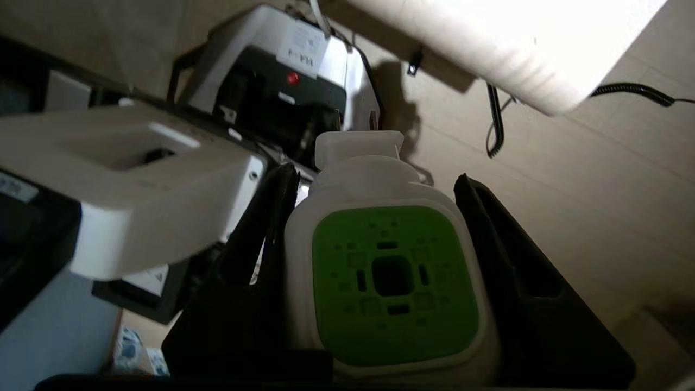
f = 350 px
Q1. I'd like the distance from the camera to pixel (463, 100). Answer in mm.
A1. 1017 mm

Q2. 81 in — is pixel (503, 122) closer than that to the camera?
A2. yes

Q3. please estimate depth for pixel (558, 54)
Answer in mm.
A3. 298 mm

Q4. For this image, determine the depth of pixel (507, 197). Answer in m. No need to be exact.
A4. 1.11 m

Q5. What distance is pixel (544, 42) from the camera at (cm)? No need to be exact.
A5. 30 cm

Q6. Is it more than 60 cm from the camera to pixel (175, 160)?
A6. no

